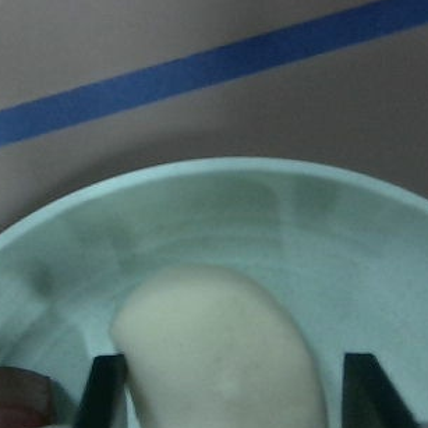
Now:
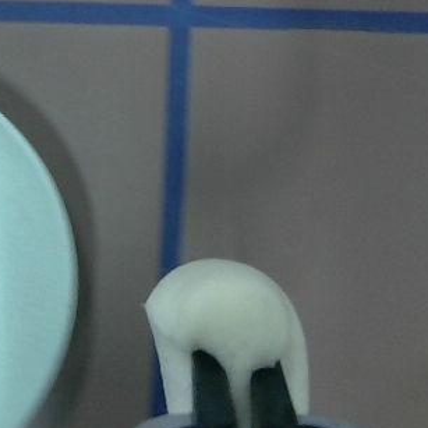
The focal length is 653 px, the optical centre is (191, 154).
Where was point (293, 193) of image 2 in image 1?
out of view
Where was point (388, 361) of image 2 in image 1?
out of view
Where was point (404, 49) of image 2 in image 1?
out of view
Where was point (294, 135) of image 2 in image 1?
out of view
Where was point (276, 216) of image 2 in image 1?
out of view
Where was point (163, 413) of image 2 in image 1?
out of view
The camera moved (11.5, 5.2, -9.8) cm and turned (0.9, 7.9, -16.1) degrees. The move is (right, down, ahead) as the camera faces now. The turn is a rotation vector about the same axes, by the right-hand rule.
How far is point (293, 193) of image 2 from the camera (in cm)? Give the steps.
Match in image 1: out of view, so can't triangulate
Depth ≈ 30.7 cm
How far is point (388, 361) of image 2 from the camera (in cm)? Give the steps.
Match in image 1: out of view, so can't triangulate
Depth ≈ 32.1 cm
